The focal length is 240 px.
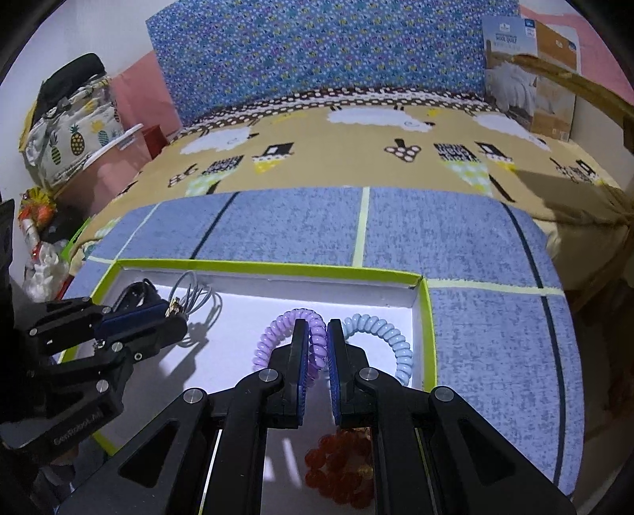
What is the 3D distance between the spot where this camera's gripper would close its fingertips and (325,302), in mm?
32

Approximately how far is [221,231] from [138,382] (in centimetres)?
16.4

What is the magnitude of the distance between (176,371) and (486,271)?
0.785 ft

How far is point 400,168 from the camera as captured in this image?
40.1 centimetres

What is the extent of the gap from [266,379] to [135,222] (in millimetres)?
368

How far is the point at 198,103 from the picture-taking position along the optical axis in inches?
40.11

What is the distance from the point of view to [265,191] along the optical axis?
10.62 inches

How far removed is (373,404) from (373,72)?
1261 mm

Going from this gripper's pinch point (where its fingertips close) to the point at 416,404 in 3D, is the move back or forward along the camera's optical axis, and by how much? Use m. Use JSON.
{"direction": "back", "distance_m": 0.063}

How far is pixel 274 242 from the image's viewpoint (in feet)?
0.685

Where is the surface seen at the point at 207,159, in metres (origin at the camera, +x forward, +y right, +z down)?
(0.601, -0.308, -0.302)

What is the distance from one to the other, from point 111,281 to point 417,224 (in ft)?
0.990

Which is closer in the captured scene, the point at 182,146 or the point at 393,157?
the point at 393,157

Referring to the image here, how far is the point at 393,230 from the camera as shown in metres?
0.195

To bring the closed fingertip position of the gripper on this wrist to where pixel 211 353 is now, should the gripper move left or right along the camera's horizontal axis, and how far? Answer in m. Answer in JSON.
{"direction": "left", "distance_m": 0.072}

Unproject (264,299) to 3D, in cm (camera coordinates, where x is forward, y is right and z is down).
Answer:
(16.9, -3.6, 2.4)

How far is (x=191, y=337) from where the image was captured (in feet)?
0.517

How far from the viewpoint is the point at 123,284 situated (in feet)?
0.656

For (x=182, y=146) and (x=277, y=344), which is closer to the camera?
(x=277, y=344)

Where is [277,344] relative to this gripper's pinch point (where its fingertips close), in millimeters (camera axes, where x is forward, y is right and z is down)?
(11, -24, 10)

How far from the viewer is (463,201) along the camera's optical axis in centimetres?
20.8

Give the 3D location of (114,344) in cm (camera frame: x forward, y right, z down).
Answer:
(9.1, -10.6, 4.2)

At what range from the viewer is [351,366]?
8.5cm

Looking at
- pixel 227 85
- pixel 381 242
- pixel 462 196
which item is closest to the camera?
pixel 381 242

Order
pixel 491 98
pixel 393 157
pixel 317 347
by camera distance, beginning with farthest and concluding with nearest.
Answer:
1. pixel 491 98
2. pixel 393 157
3. pixel 317 347

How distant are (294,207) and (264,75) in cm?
112.6

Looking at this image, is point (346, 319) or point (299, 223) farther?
point (299, 223)
